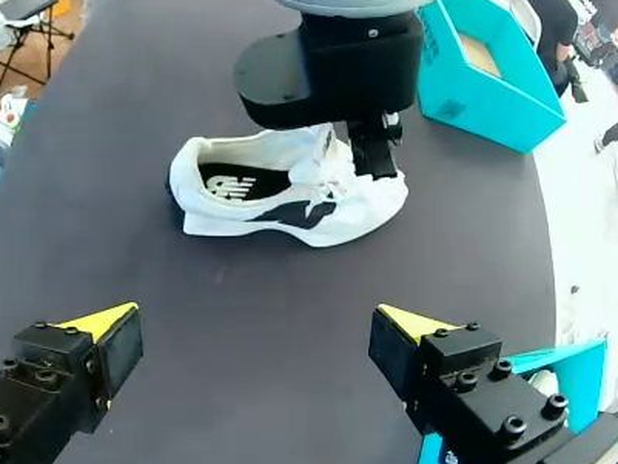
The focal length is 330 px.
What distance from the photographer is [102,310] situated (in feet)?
1.01

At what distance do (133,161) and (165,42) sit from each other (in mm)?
236

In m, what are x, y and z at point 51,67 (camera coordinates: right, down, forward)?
(-1.235, -0.782, 1.052)

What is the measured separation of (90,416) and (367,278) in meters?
0.37

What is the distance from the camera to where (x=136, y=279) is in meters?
0.33

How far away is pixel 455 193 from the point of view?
19.52 inches

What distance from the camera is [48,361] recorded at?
0.06 m

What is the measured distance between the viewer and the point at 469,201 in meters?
0.50

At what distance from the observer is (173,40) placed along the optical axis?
439 millimetres

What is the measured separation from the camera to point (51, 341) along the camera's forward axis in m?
0.06

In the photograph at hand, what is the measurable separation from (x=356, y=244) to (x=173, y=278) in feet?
0.76

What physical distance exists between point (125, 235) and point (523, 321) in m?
0.63

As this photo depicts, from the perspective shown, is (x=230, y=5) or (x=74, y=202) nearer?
(x=74, y=202)

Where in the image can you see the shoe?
[273,190]

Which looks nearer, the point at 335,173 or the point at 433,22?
the point at 335,173

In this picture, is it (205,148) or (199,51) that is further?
(199,51)

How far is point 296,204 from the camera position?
0.33 metres

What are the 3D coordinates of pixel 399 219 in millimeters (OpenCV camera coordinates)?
(130, -15, 450)
